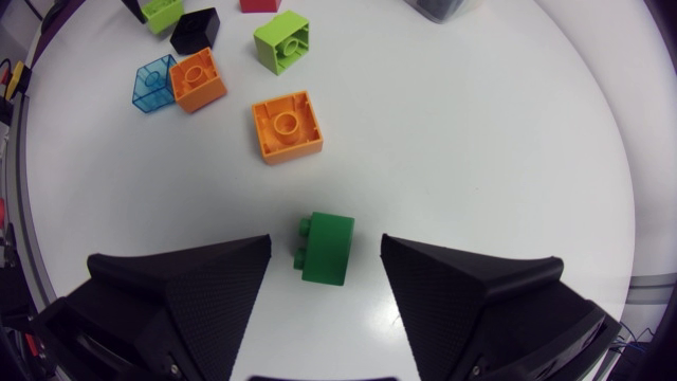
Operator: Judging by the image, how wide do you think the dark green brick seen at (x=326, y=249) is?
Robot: ~0.8 inches.
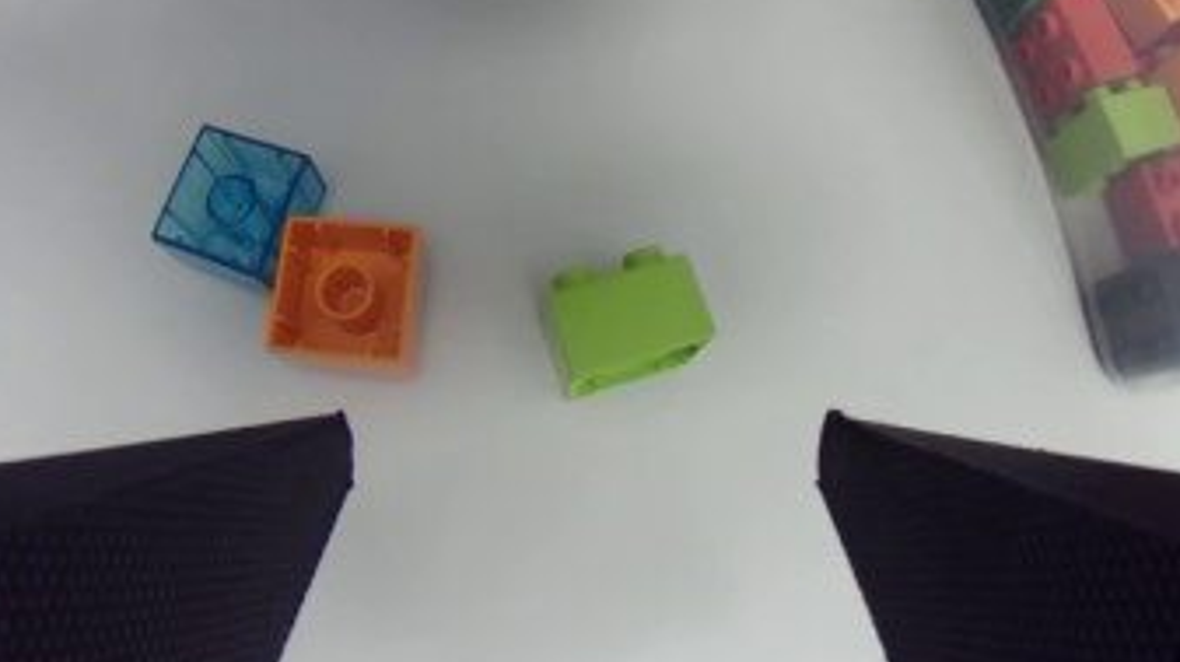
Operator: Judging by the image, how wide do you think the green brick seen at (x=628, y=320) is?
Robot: ~0.9 inches.
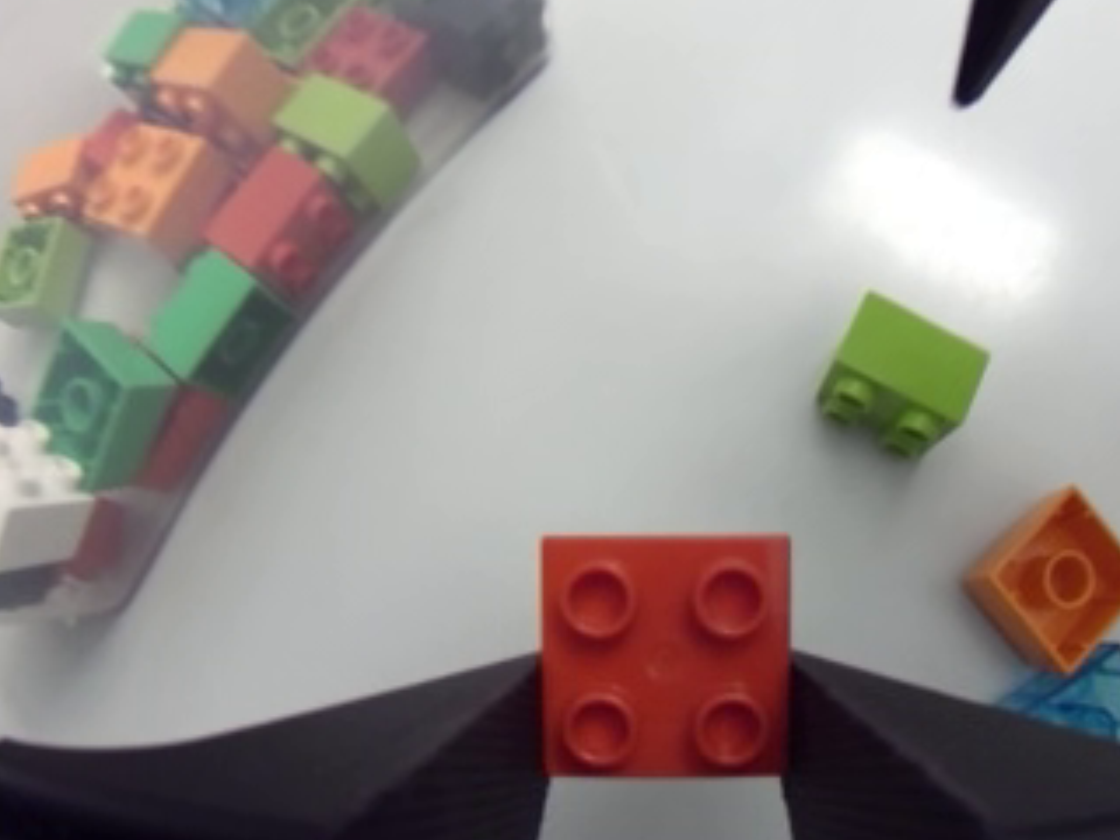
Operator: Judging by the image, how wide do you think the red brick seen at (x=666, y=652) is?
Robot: ~1.2 inches.
